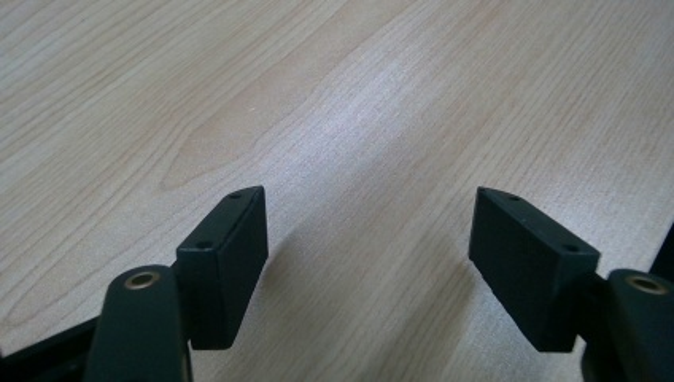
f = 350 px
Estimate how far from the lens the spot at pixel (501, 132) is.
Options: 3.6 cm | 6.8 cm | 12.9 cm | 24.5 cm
12.9 cm
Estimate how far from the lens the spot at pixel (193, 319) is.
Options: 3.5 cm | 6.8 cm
6.8 cm
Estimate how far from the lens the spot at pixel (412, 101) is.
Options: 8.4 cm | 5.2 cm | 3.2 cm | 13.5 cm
13.5 cm
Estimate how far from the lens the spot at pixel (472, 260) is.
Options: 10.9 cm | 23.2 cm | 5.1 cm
10.9 cm
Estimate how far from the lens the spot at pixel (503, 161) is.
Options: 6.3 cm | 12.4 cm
12.4 cm
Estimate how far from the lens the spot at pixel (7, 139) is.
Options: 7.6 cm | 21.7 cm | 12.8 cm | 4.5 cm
12.8 cm
